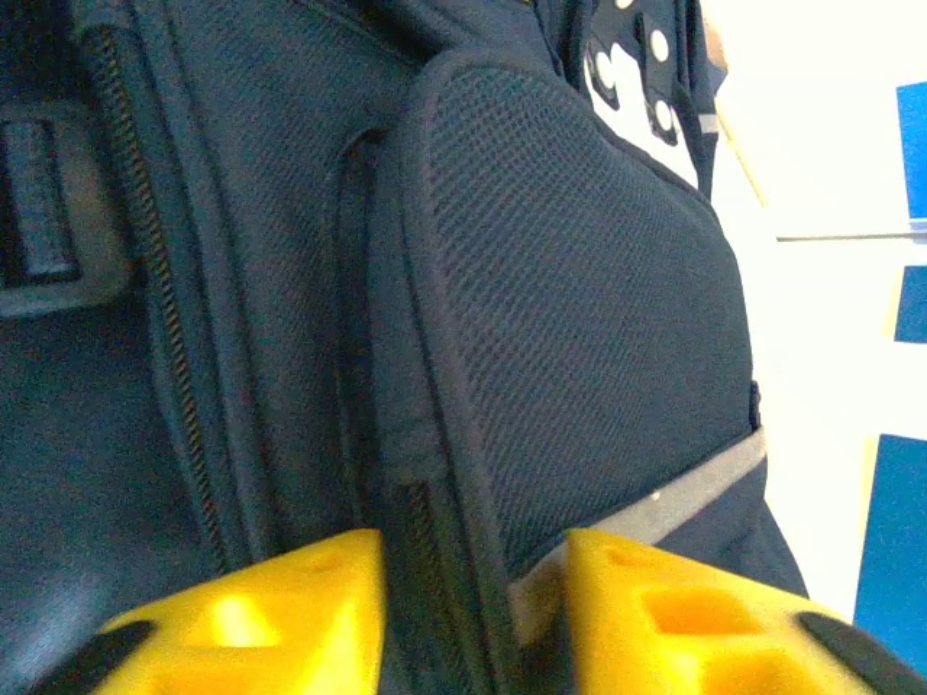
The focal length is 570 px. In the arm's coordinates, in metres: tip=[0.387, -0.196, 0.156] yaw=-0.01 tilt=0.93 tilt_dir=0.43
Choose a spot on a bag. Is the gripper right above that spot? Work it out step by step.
Bag: at (426, 310)
Where the gripper would land: (473, 558)
Error right in the picture ~ -0.007 m
Error up in the picture ~ 0.041 m
Picture right, in the arm's axes = (cos(yaw), sin(yaw)) = (cos(-0.01), sin(-0.01)) = (1.000, -0.010)
Picture up, in the arm's axes = (-sin(yaw), cos(yaw)) = (0.010, 1.000)
Move = error right * picture right + error up * picture up = -0.007 * (1.000, -0.010) + 0.041 * (0.010, 1.000) = (-0.007, 0.041) m
Target = tip + move = (0.387, -0.196) + (-0.007, 0.041) = (0.380, -0.155) m
Distance to move = sqrt((-0.007)**2 + 0.041**2) = 0.042 m
Lined up (within 0.02 m)? 0.042 >= 0.02, so no
